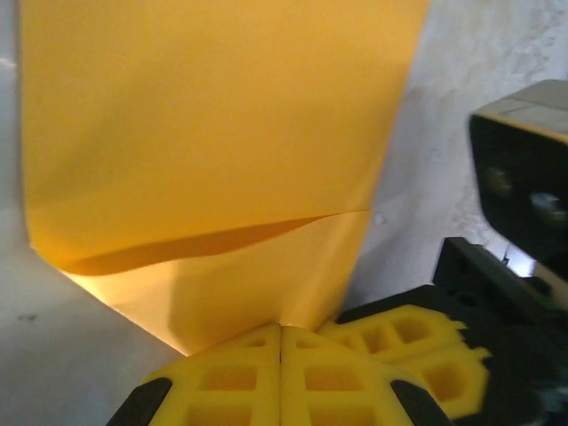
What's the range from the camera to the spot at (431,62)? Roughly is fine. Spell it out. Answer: thirteen centimetres
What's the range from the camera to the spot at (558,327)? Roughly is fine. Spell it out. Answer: ten centimetres
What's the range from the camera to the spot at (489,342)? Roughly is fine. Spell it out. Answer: ten centimetres
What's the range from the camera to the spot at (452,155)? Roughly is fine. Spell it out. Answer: eighteen centimetres
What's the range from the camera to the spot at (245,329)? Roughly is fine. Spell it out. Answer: nine centimetres
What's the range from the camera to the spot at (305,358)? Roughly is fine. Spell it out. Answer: seven centimetres
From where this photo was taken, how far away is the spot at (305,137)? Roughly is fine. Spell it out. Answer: nine centimetres
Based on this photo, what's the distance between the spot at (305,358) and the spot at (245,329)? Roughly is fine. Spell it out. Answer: two centimetres
